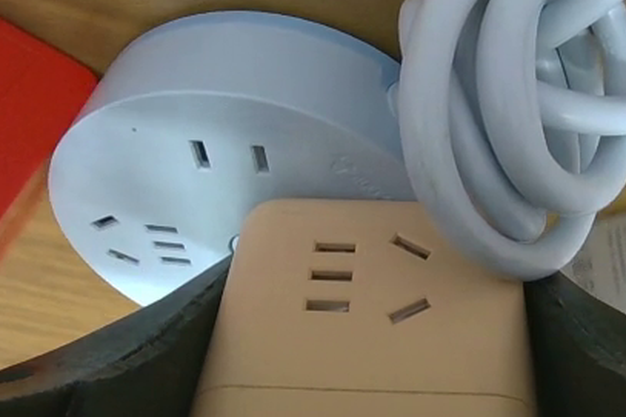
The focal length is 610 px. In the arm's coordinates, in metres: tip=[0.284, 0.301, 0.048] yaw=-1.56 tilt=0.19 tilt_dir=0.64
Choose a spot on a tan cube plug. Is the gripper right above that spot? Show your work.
Tan cube plug: at (363, 411)
Where the gripper would land: (394, 186)
Gap right in the image ≈ 0.005 m (as if seen from straight overhead; perspective puts the point's pixel left of the landing spot)
Gap up in the image ≈ 0.030 m (as if seen from straight overhead; perspective puts the point's pixel below the landing spot)
Image right, in the arm's axes = (cos(yaw), sin(yaw)) = (cos(-1.56), sin(-1.56)) = (0.011, -1.000)
Image up, in the arm's axes = (-sin(yaw), cos(yaw)) = (1.000, 0.011)
Move = gap right · image right + gap up · image up = 0.005 · (0.011, -1.000) + 0.030 · (1.000, 0.011) = (0.030, -0.005) m
New position = tip + move = (0.284, 0.301) + (0.030, -0.005) = (0.314, 0.296) m
Distance to move = √(0.030² + (-0.005)²) = 0.030 m
Lined up (within 0.02 m)? 0.030 ≥ 0.02, so no
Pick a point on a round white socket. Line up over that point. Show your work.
Round white socket: at (223, 114)
Where the gripper would land: (394, 186)
Gap right in the image ≈ -0.029 m
Gap up in the image ≈ 0.046 m
Image right, in the arm's axes = (cos(yaw), sin(yaw)) = (cos(-1.56), sin(-1.56)) = (0.011, -1.000)
Image up, in the arm's axes = (-sin(yaw), cos(yaw)) = (1.000, 0.011)
Move = gap right · image right + gap up · image up = -0.029 · (0.011, -1.000) + 0.046 · (1.000, 0.011) = (0.046, 0.030) m
New position = tip + move = (0.284, 0.301) + (0.046, 0.030) = (0.330, 0.331) m
Distance to move = √(0.046² + 0.030²) = 0.055 m
Lined up before moving (within 0.02 m)? 0.055 ≥ 0.02, so no
